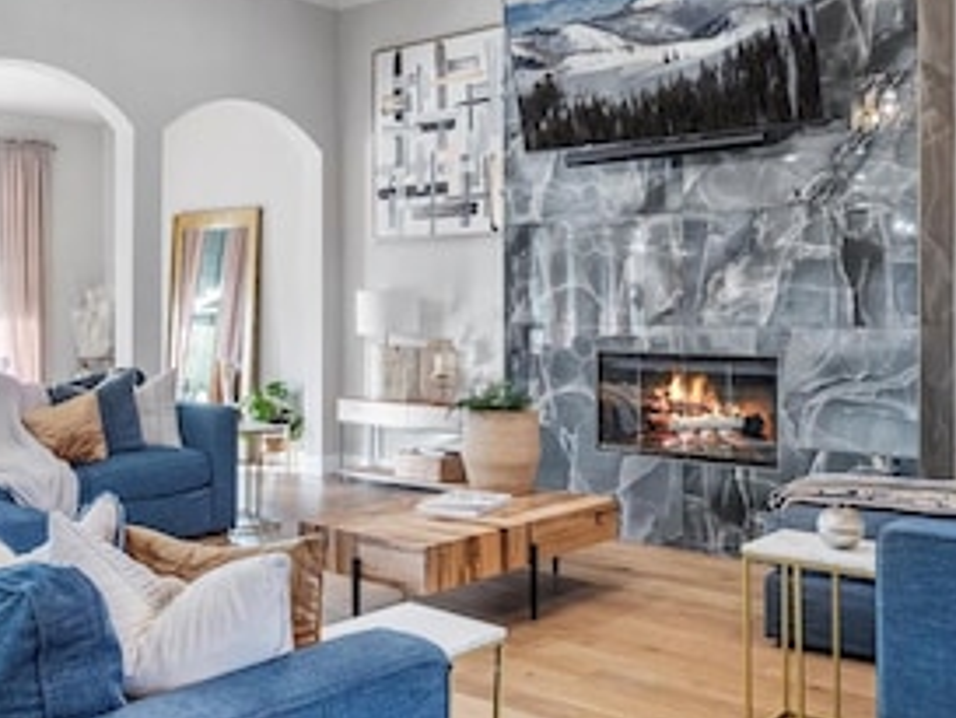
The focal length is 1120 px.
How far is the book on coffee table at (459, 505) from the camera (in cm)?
445.7
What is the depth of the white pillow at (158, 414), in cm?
554.3
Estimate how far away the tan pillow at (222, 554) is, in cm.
195.6
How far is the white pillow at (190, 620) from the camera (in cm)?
162.7
